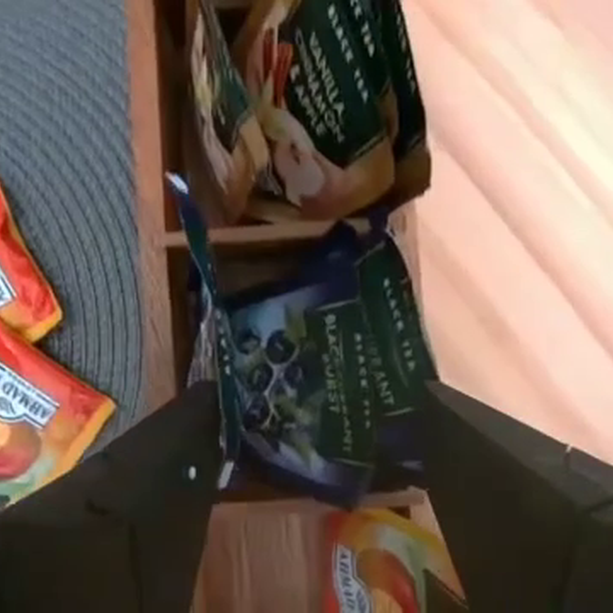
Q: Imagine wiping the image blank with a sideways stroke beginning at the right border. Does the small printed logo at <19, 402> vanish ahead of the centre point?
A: no
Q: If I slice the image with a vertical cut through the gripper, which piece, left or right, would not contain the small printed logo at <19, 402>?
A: right
